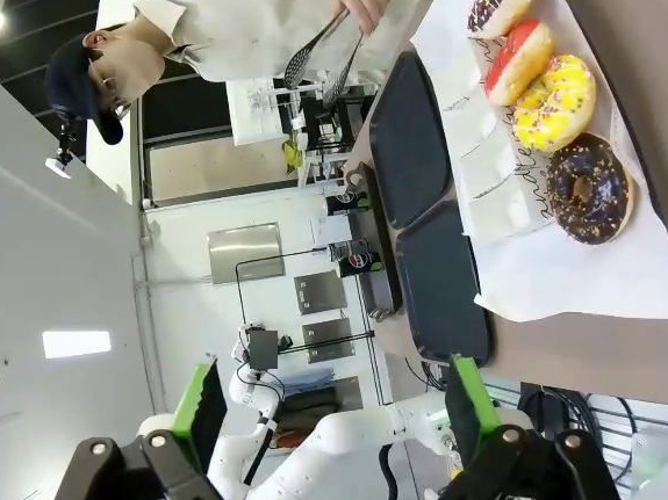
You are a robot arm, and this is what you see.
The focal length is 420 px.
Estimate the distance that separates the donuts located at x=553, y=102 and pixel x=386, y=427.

Approximately 92 centimetres.

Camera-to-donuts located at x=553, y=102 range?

Approximately 29 centimetres.

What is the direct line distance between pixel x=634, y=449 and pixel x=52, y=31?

Approximately 446 centimetres.

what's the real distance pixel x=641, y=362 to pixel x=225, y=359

Approximately 350 centimetres.

